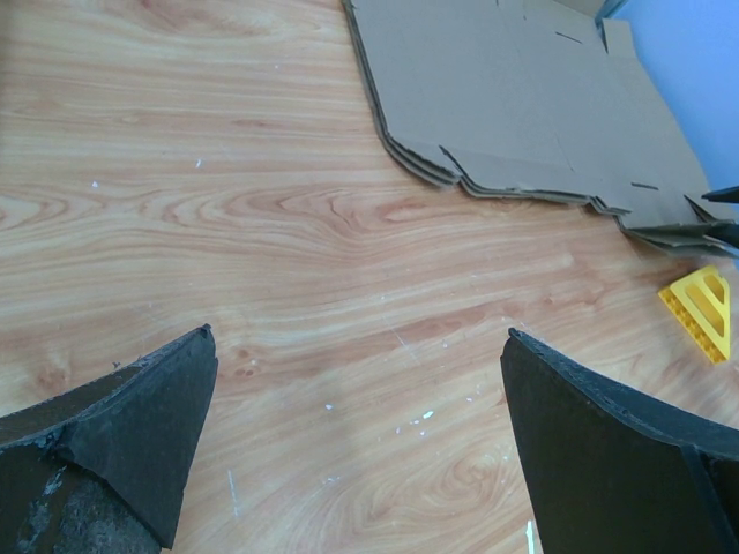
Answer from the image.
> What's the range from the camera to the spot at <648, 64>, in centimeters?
77.5cm
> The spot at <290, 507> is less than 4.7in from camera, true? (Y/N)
N
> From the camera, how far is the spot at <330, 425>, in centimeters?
28.6cm
